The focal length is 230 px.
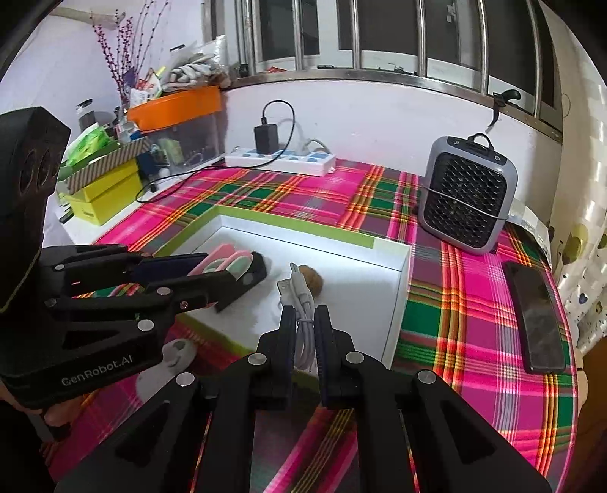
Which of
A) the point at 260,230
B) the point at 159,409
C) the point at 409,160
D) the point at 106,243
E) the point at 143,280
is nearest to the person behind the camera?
the point at 159,409

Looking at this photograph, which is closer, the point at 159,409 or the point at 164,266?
the point at 159,409

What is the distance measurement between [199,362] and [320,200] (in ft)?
0.934

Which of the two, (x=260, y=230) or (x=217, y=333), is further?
(x=260, y=230)

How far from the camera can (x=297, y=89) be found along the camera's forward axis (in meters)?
0.451

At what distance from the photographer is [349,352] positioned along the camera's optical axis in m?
0.081

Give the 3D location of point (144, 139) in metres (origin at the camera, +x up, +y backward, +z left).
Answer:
(0.263, -0.394, 0.361)

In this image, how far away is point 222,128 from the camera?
1.956ft

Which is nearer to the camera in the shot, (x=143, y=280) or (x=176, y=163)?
(x=143, y=280)

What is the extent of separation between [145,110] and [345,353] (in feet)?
2.149

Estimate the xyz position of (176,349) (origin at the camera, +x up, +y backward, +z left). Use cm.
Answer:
(-7.5, -15.3, 9.9)

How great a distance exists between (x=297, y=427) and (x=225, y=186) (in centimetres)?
41.7

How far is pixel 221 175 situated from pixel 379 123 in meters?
0.367

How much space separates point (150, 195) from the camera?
1.439 feet

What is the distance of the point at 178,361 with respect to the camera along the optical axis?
0.473 ft

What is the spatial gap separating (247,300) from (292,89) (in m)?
0.499

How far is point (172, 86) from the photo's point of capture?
36.9cm

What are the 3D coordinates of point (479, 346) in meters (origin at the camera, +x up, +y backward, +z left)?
(-0.085, -0.155, -0.162)

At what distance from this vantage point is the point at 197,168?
0.542 metres

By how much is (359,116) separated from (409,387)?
517mm

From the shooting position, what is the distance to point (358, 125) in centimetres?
45.1

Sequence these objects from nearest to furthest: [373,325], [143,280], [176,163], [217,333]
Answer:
1. [143,280]
2. [217,333]
3. [373,325]
4. [176,163]

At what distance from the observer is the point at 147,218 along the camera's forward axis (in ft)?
1.170
